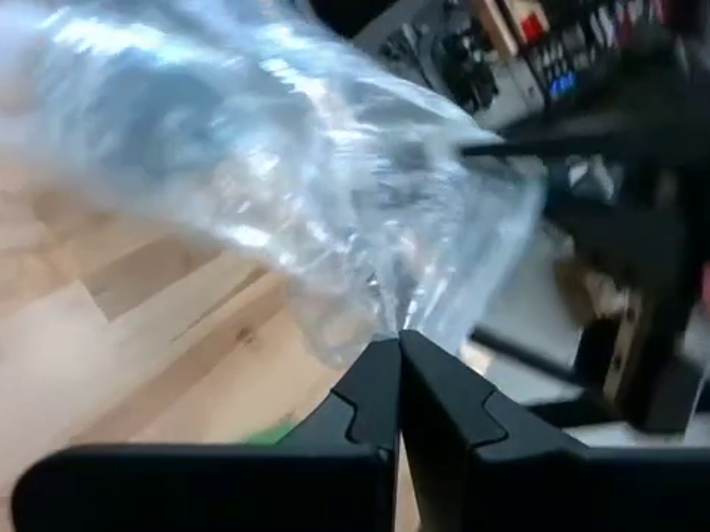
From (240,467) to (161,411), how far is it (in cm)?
42.2

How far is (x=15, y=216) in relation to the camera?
14.73 inches

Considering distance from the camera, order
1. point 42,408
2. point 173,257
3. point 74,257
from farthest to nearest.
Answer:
point 173,257, point 74,257, point 42,408

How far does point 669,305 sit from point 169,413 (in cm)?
38.3

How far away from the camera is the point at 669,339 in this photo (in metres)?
0.170

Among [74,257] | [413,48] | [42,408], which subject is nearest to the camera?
[42,408]

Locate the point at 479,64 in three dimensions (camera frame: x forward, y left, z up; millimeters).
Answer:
(3216, -840, 1356)

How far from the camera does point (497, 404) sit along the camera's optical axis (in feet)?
0.226

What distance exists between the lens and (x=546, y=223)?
178mm

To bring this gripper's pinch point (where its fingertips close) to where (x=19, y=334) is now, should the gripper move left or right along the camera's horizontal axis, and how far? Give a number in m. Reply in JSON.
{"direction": "left", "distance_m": 0.259}

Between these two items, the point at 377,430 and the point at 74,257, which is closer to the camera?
the point at 377,430

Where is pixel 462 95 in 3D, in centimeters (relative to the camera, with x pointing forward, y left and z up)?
(332.6, -74.4, 118.5)

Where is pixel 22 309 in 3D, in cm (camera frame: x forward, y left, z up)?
(35.8, 25.0, -3.3)

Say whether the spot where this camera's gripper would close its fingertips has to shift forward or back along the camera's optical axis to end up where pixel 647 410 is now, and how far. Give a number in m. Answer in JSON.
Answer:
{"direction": "forward", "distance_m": 0.063}

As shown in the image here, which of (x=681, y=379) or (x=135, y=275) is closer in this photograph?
(x=681, y=379)

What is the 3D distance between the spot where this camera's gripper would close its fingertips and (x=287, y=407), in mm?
426

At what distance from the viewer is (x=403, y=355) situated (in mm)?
90

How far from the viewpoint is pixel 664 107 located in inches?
6.27

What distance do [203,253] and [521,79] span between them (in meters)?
3.213

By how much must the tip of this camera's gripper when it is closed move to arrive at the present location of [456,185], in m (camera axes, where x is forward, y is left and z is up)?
(0.066, -0.027, 0.050)

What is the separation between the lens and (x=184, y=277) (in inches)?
18.36

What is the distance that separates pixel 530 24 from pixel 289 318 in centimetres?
210.8

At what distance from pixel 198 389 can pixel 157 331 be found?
65 mm

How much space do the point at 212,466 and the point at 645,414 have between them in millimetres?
186

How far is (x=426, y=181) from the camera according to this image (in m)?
0.176

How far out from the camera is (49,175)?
0.403 meters

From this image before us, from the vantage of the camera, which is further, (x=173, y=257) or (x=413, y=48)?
(x=413, y=48)
